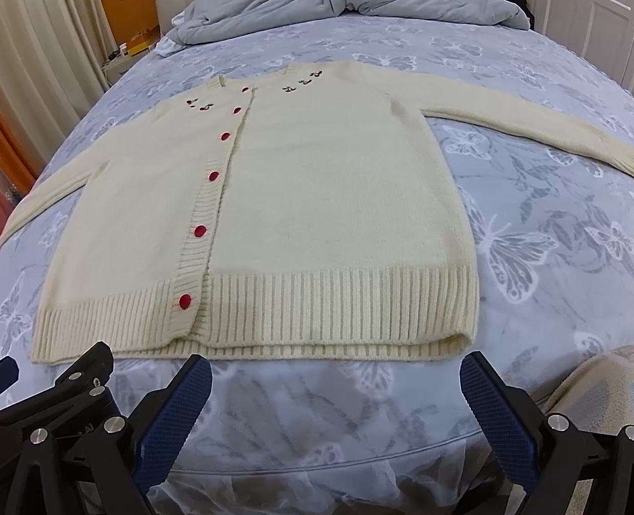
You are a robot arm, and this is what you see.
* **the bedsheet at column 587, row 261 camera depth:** 219 millimetres
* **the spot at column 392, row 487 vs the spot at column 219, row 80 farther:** The spot at column 219, row 80
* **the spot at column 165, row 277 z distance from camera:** 258 millimetres
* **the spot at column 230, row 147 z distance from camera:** 356 millimetres
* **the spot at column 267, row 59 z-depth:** 612 millimetres
